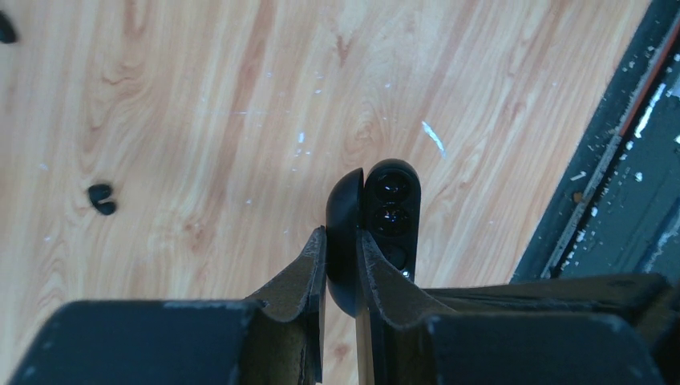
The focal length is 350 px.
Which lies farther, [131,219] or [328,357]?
[328,357]

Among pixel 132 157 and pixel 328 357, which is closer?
pixel 132 157

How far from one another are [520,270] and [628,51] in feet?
0.634

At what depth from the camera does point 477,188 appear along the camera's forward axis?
0.286 meters

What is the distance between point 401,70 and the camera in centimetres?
26.7

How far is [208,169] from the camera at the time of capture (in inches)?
11.28

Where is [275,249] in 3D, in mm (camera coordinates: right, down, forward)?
(-61, 46, 301)

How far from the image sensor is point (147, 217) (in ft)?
0.973

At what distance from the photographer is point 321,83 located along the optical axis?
0.888ft

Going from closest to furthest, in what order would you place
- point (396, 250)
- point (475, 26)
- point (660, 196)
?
point (396, 250), point (475, 26), point (660, 196)

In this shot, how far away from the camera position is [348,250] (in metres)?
0.133

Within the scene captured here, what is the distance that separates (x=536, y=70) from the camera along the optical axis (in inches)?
10.45

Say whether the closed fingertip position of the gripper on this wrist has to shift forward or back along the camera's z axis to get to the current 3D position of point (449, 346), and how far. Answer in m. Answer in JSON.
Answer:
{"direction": "back", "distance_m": 0.116}

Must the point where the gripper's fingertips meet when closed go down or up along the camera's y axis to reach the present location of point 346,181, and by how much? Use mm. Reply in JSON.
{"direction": "up", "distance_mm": 23}

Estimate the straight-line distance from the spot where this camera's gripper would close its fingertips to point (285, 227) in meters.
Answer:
0.156

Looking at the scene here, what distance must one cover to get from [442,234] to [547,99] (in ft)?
0.442

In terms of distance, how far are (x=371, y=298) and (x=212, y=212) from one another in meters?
0.246

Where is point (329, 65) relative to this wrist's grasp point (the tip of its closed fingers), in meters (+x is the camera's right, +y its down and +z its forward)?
(-0.012, -0.118, 0.118)

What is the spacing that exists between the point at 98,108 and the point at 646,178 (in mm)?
451

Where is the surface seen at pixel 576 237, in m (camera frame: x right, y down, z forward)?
(0.198, 0.036, 0.296)

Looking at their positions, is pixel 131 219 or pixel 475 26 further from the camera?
pixel 131 219

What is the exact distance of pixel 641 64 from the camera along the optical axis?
0.878 ft

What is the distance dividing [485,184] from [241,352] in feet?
0.928

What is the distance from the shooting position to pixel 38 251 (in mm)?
305

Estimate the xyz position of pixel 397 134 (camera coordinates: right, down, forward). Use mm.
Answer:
(41, -49, 278)

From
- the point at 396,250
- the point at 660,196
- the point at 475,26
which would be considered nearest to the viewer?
the point at 396,250

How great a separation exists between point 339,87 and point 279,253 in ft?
0.483
